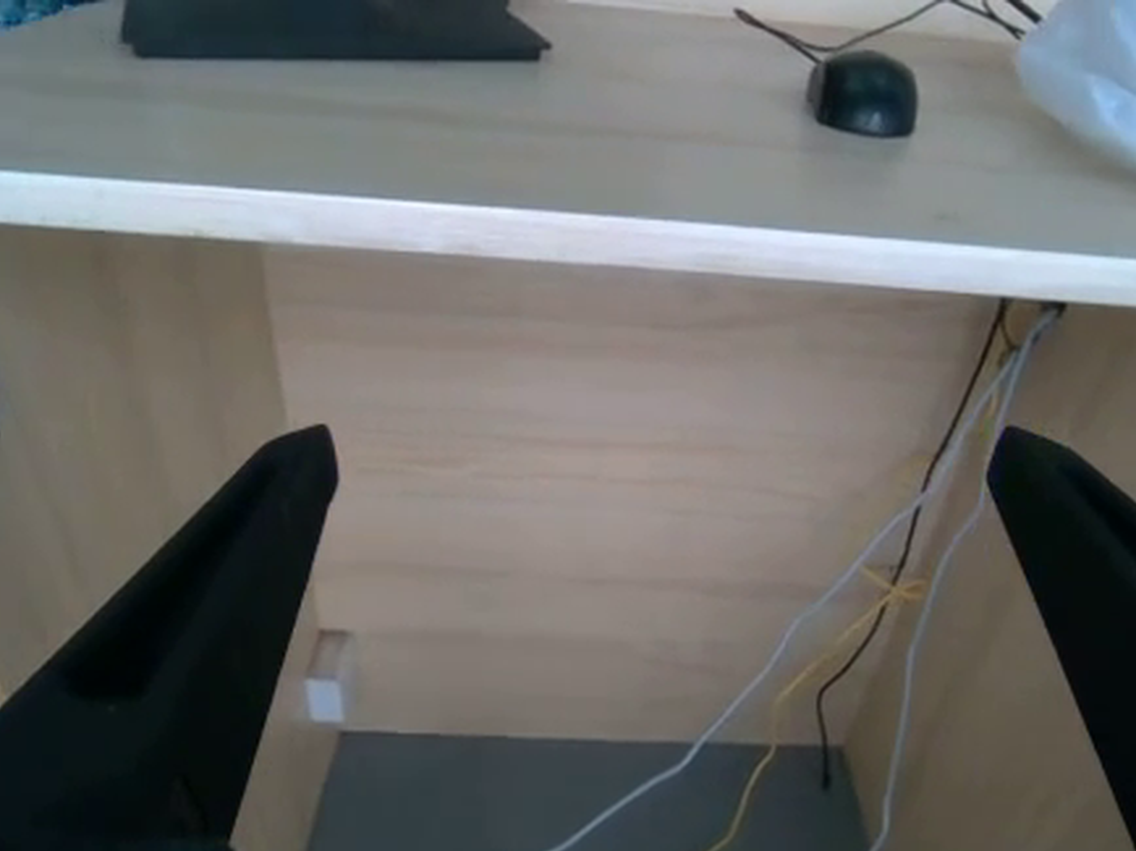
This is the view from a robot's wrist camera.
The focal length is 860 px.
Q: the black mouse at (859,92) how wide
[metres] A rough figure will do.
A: 0.06 m
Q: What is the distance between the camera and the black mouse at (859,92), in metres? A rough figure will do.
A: 0.42 m
